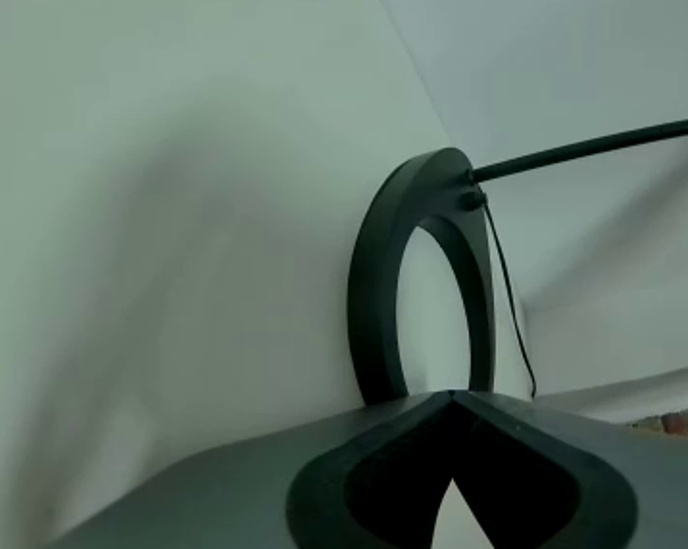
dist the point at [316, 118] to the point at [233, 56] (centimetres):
4.0
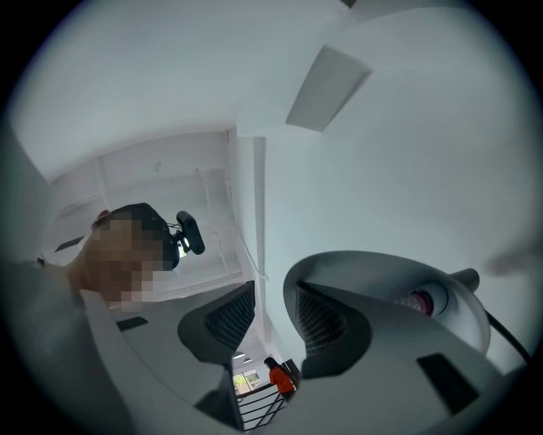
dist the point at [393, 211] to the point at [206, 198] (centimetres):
178.4
